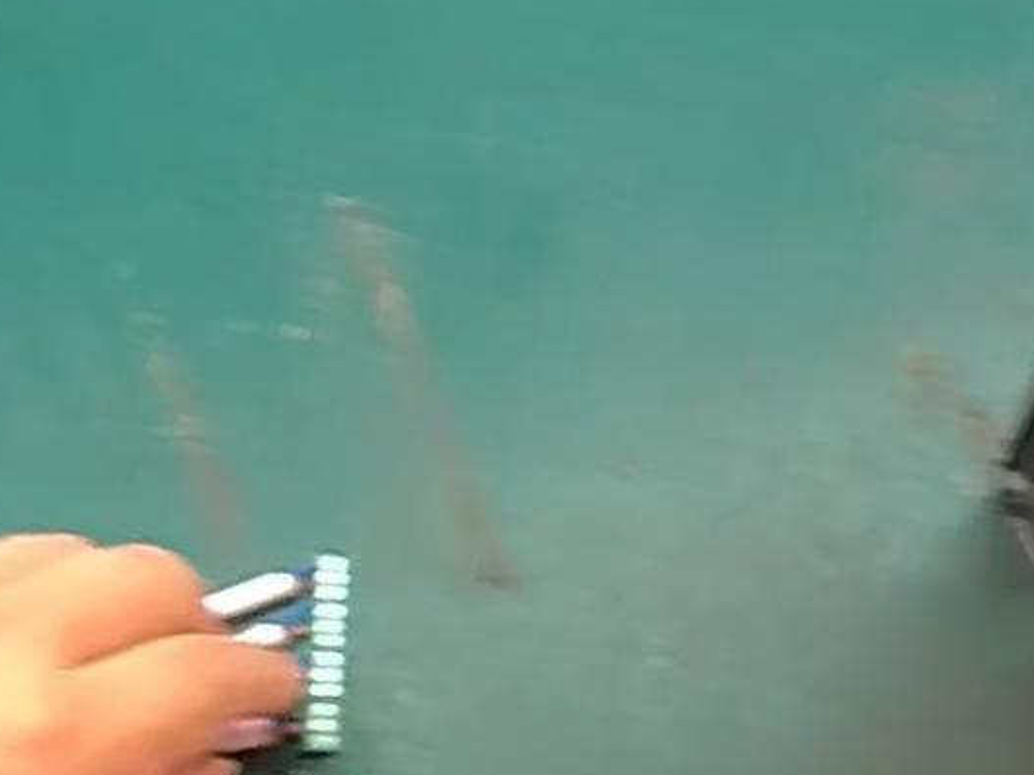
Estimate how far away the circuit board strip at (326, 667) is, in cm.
34.7
